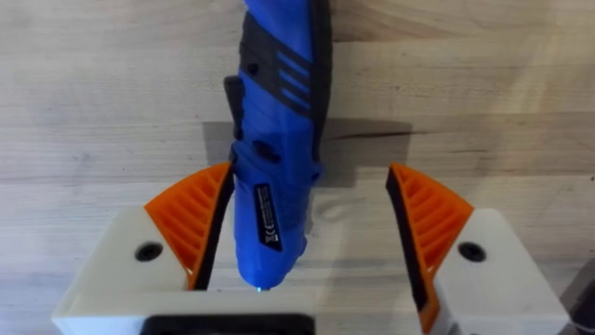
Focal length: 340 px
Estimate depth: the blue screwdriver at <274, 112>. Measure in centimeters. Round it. 18 cm.
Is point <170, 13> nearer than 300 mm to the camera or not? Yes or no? Yes.
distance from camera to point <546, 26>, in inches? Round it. 7 in.
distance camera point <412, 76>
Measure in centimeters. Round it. 20 cm.
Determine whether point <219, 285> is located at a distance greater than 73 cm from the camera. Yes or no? No.
